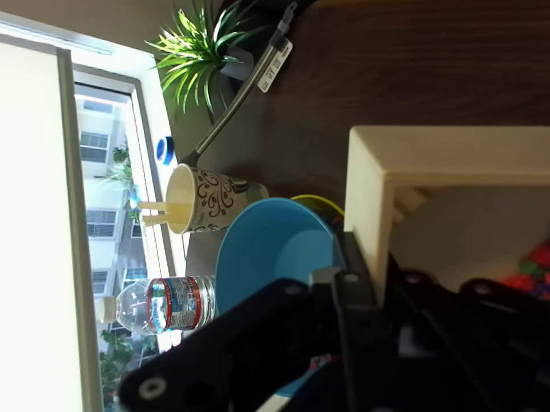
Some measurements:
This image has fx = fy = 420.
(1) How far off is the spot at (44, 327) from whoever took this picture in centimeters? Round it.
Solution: 116 cm
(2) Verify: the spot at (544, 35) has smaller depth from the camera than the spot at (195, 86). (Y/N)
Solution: Y
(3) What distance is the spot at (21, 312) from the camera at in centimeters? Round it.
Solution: 115 cm
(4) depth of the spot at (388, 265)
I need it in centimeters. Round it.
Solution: 14 cm
